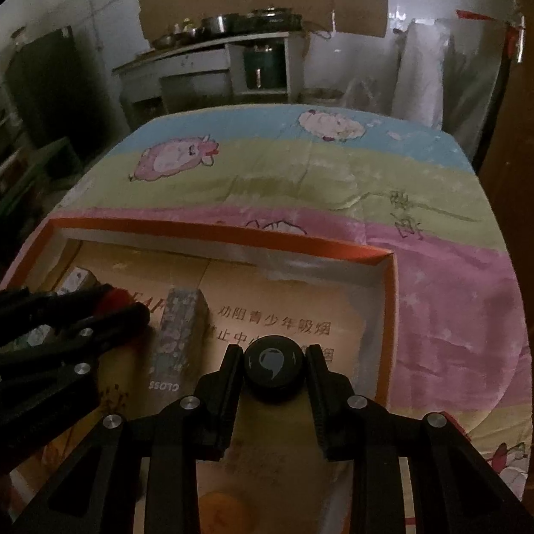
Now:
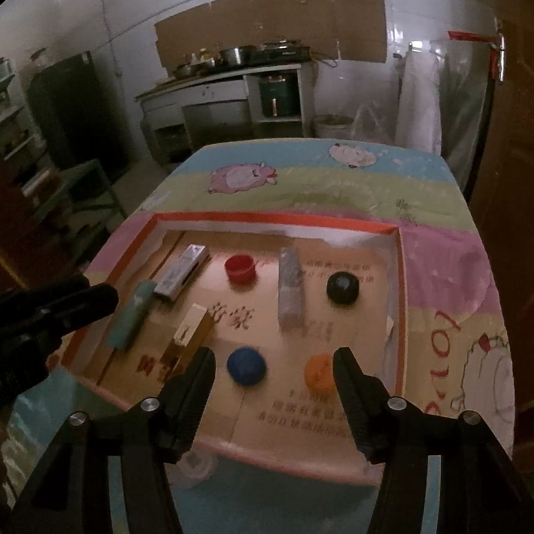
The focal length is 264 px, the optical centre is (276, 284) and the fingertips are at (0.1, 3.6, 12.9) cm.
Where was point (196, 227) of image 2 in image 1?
[94, 238]
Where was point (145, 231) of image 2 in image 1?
[40, 243]
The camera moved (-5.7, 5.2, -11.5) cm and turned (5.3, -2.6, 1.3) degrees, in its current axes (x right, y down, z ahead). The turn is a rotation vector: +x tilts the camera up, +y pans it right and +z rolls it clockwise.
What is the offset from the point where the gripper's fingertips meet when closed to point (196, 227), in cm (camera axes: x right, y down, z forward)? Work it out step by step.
In image 1: (94, 238)
Lens distortion: too large to triangulate
Depth ~ 31.8 cm
Right of the camera ~ -10.1 cm
Down from the camera ~ -7.1 cm
Offset = (right, down, depth) - fingertips = (-10.1, -7.1, 31.8) - (0.1, 3.6, 12.9) = (-10.2, -10.7, 18.9) cm
Would the fingertips close on that exact spot? no
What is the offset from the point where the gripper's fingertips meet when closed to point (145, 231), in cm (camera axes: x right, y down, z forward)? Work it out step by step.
In image 1: (40, 243)
Lens distortion: too large to triangulate
Depth ~ 30.5 cm
Right of the camera ~ -16.7 cm
Down from the camera ~ -6.7 cm
Offset = (right, down, depth) - fingertips = (-16.7, -6.7, 30.5) - (0.1, 3.6, 12.9) = (-16.8, -10.3, 17.6) cm
Would the fingertips close on that exact spot? no
